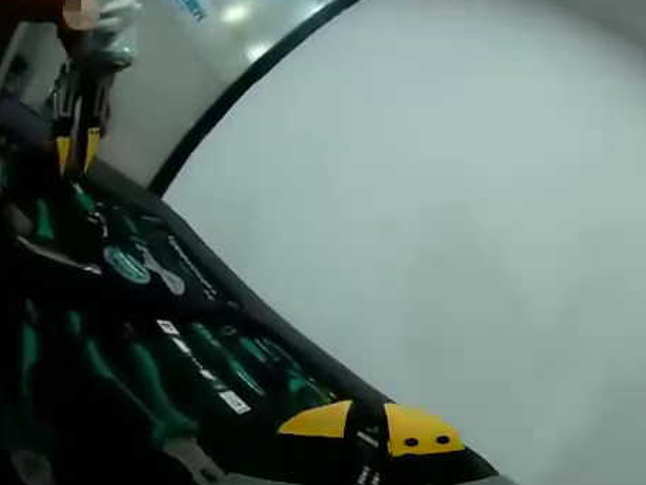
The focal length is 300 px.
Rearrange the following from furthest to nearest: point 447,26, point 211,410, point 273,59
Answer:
1. point 273,59
2. point 447,26
3. point 211,410

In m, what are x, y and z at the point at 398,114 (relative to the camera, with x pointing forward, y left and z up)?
(0.738, -0.190, 0.345)

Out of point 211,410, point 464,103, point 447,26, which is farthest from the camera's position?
point 447,26

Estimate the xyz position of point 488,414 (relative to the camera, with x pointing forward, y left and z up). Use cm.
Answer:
(45.0, -31.2, -33.4)

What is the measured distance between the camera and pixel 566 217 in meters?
0.506

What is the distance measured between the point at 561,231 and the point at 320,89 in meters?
0.787

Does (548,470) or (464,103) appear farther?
(464,103)

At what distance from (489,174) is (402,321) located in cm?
38.9

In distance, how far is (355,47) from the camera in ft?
2.943

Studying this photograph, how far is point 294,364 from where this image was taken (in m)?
0.324

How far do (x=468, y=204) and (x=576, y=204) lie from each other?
0.894ft

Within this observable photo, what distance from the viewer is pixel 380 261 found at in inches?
24.82

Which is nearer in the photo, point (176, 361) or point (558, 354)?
point (176, 361)

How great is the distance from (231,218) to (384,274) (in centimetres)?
44.8

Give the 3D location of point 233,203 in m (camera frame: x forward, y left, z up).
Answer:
(0.827, 0.256, 0.112)

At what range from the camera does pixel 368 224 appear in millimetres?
666

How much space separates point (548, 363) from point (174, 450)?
0.626m

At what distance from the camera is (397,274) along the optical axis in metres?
0.608

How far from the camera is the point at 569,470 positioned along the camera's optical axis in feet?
1.077

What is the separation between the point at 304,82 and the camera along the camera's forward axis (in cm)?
90.8

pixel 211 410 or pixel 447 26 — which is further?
pixel 447 26

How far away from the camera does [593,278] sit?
0.444 meters

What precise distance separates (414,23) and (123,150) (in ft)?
3.583
